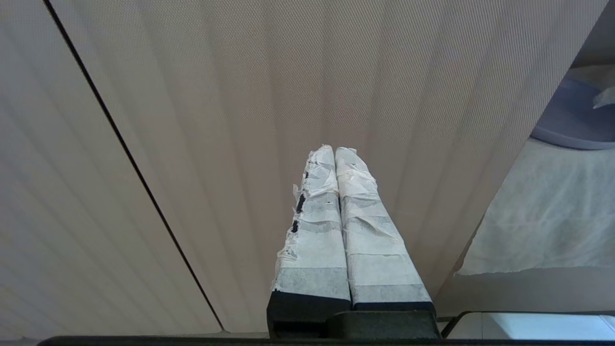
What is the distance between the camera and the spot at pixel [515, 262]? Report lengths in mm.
501 mm.

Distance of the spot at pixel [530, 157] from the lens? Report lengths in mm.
400 mm.

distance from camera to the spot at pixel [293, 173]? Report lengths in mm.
338 mm.

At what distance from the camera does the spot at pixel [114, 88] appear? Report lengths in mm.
267 mm.

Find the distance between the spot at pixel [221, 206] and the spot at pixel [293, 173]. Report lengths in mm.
99 mm.

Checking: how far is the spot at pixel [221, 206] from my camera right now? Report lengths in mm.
370 mm.

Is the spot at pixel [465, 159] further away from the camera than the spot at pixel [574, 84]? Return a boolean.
False

